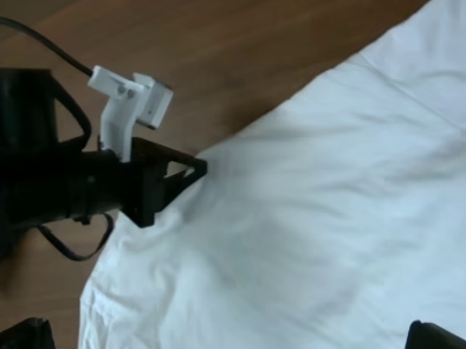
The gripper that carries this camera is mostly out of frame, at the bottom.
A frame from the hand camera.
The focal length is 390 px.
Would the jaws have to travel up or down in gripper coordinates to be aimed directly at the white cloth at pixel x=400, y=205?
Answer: You'd move down.
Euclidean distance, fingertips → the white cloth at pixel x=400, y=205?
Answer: My estimate: 28.6cm.
